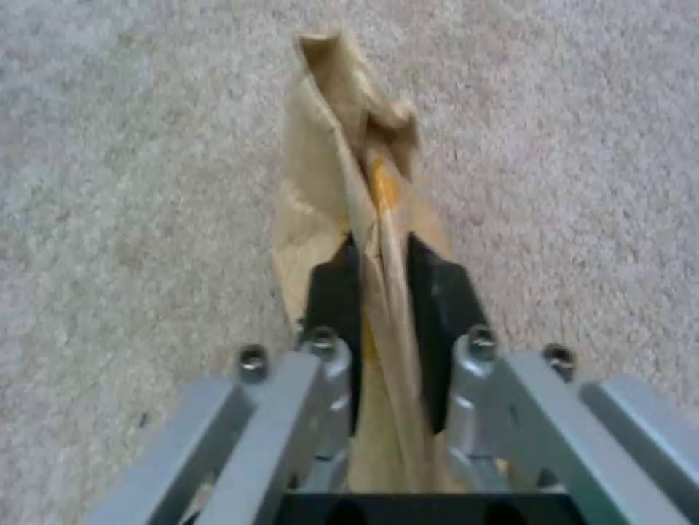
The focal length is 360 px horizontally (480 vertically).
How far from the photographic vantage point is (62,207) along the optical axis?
0.534 ft

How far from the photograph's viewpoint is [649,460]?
0.205 ft

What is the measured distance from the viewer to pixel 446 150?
0.579 feet

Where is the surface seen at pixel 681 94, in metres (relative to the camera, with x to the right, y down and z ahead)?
(0.177, -0.069, 0.191)

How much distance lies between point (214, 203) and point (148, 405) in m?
0.07

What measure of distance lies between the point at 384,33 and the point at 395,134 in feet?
0.32

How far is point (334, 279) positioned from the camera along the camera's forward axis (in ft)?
0.34

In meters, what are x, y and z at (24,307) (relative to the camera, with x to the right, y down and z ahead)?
(-0.137, 0.013, 0.148)

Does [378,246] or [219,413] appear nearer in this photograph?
[219,413]

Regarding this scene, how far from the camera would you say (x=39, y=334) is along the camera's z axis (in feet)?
0.47

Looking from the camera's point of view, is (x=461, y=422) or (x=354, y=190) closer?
(x=461, y=422)

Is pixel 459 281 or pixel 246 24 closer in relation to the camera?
pixel 459 281

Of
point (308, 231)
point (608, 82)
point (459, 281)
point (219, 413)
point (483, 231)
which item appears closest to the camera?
point (219, 413)

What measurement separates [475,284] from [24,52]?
9.94 inches

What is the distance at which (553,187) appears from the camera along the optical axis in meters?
0.17

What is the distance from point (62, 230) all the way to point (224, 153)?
7.6cm

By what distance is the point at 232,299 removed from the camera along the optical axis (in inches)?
5.92

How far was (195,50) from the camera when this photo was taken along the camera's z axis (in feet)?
0.64

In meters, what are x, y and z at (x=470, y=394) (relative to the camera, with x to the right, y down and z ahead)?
(0.028, 0.023, 0.084)

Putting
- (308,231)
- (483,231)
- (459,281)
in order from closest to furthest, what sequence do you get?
(459,281) < (308,231) < (483,231)

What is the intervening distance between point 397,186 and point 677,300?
0.440 feet

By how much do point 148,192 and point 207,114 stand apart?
0.137 feet

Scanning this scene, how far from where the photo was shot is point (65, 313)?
0.483ft
